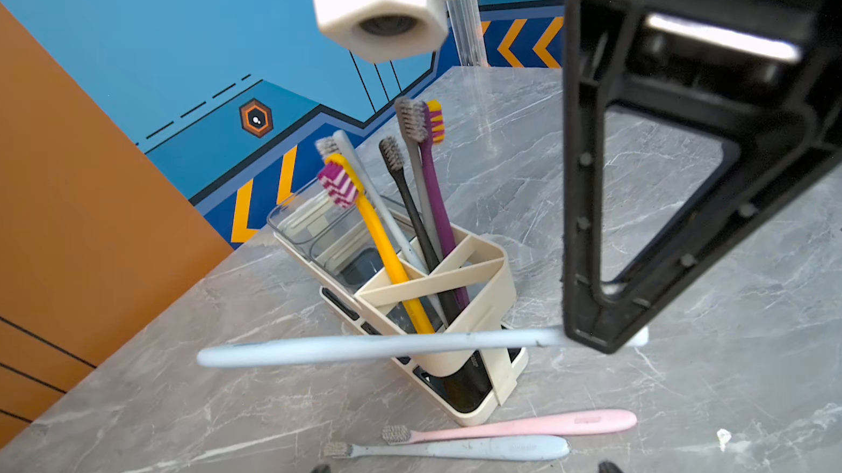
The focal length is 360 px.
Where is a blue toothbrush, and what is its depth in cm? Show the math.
Position in the image: (465, 449)
Opposite edges: (325, 448), (569, 448)
Span in pixels = 569 - 325 = 244 px
Real span ≈ 18.9 cm
Depth = focal length * real span / span in pixels = 360 * 18.9 / 244 = 27.9 cm
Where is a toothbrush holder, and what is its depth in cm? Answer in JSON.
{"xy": [496, 291], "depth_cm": 21.5}
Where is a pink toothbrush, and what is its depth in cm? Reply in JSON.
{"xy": [519, 426], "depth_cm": 26.3}
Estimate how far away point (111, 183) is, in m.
0.41
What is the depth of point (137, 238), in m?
0.44
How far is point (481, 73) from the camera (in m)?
0.69
